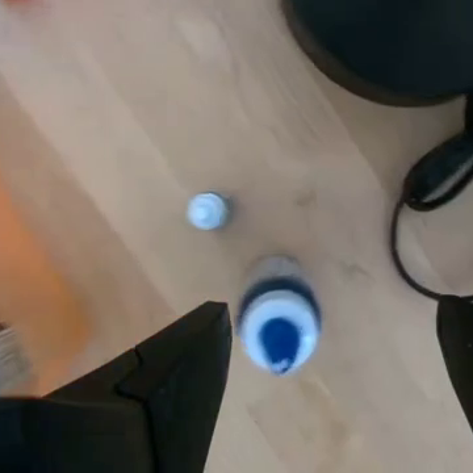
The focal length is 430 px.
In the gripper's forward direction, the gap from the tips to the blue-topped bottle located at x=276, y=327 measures 4 cm.
